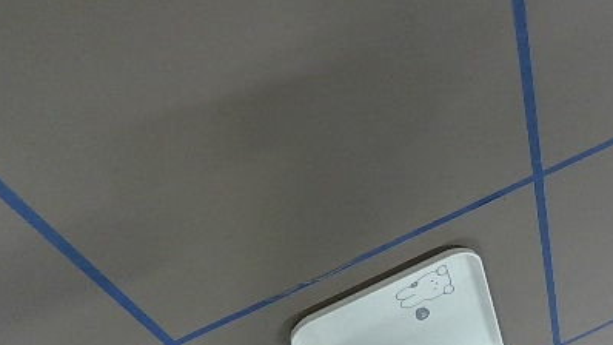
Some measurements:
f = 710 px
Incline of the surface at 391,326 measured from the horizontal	1 degree
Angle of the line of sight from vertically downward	47 degrees
